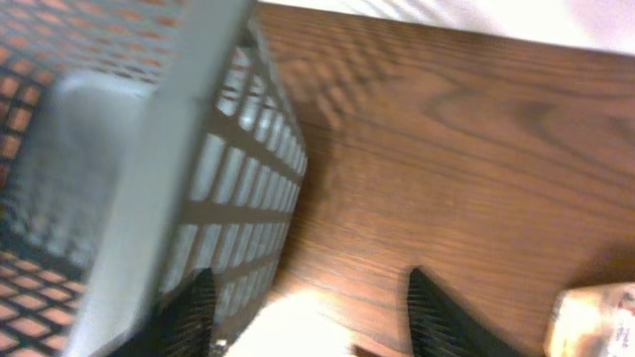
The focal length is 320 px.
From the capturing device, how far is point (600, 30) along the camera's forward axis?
296mm

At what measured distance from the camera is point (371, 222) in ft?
1.106

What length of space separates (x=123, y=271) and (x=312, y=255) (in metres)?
0.257

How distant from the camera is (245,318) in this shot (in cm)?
25.7

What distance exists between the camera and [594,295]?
26.1 cm

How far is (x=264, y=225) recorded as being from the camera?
0.241 meters

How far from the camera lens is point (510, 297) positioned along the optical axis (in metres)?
0.298

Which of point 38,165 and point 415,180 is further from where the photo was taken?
point 38,165

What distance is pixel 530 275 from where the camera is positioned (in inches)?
11.73

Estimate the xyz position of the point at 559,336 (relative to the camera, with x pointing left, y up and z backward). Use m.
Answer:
(-0.208, -0.136, -0.272)

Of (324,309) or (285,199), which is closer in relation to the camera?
(285,199)

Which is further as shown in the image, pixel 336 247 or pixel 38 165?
pixel 38 165

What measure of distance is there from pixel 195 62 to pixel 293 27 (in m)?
0.323

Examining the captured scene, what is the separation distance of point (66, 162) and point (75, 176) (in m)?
0.020

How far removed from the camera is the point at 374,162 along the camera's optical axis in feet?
1.139

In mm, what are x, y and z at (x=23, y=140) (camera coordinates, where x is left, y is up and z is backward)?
(341, 43, -373)

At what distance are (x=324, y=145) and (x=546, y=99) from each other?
229 millimetres
